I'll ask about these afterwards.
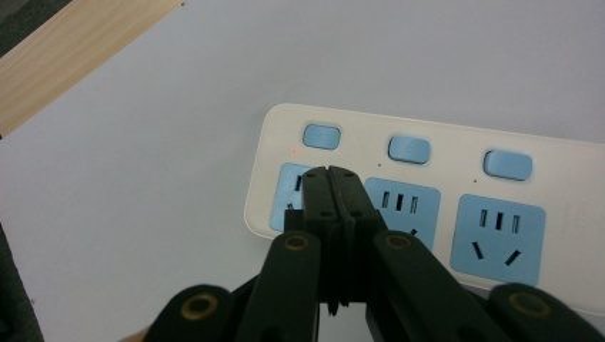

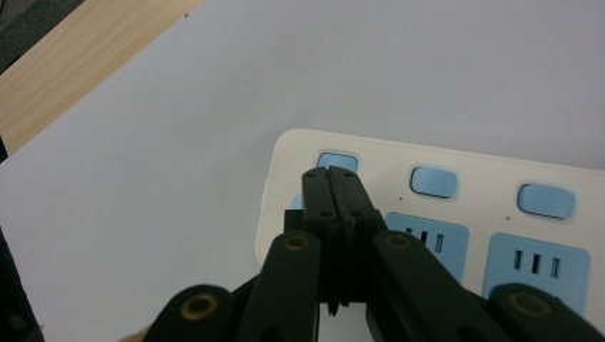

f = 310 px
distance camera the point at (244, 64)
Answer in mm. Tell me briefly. Roughly 196 millimeters.
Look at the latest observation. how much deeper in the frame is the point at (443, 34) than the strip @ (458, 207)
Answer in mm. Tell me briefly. Around 41 millimeters, I think.
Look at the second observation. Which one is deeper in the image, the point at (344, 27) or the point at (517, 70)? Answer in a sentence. It's the point at (344, 27).
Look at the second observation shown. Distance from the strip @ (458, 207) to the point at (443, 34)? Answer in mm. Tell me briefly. Straight line: 100 millimeters.
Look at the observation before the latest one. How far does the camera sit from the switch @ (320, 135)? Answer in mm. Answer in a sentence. The switch @ (320, 135) sits about 155 millimeters away.
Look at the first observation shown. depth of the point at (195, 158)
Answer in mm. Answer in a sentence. The point at (195, 158) sits about 201 millimeters away.
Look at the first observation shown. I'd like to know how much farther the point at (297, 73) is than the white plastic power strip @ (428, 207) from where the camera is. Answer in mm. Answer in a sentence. It's 57 millimeters deeper.
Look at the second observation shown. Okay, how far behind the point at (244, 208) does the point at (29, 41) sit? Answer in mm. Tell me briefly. Looks like 1240 millimeters.
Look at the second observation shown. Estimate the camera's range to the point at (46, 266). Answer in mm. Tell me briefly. Approximately 211 millimeters.
